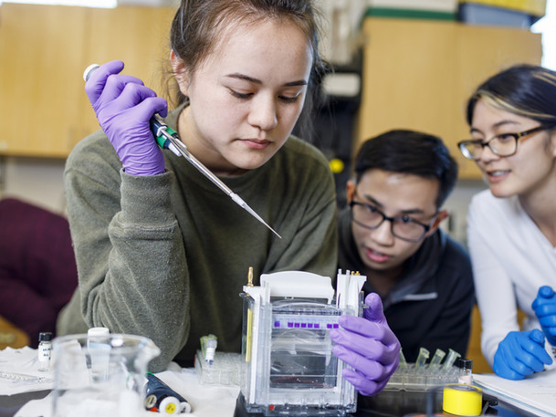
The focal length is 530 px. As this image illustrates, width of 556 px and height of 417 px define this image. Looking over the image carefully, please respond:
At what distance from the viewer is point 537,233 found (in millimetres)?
1500

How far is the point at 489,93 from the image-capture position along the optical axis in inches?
58.1

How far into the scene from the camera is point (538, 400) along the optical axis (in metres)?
0.89

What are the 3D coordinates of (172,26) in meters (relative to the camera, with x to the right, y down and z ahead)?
(-0.22, -0.37, 1.07)

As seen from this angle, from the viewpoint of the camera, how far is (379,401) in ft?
2.74

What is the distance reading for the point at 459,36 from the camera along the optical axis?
3.04 m

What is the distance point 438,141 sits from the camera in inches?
62.6

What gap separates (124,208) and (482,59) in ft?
9.03

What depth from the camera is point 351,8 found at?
3.31 metres

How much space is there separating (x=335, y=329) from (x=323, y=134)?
93.9 inches

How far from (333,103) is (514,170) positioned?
143cm

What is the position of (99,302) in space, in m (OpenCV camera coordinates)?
(-0.31, 0.16, 0.90)

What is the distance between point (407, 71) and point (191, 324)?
7.84 feet

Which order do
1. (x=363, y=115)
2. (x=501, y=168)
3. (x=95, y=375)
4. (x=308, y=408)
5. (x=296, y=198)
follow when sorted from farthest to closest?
(x=363, y=115) > (x=501, y=168) > (x=296, y=198) > (x=308, y=408) > (x=95, y=375)

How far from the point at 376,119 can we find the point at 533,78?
161cm

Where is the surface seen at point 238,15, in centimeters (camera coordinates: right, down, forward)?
(-7, -34, 91)

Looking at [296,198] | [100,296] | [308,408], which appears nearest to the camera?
[308,408]

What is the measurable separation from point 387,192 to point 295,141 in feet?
1.20

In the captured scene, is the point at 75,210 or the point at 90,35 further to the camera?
the point at 90,35

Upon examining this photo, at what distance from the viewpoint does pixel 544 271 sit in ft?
4.87

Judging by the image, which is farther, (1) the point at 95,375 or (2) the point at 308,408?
(2) the point at 308,408

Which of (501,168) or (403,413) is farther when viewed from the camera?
(501,168)

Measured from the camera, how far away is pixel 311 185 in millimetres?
1204
